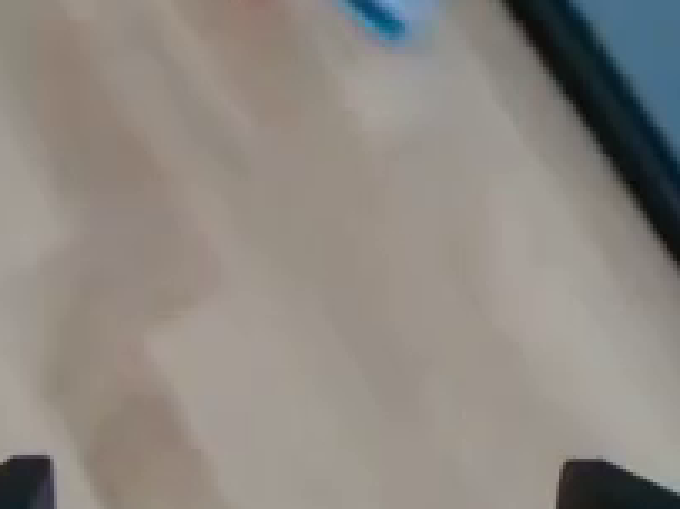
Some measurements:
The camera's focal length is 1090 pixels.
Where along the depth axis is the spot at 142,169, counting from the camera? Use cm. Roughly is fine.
48 centimeters, roughly.
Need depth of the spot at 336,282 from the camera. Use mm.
About 487 millimeters.
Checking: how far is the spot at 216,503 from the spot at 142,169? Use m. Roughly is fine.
I get 0.15 meters.
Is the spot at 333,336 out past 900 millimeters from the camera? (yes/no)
No
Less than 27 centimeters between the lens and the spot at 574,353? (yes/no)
No
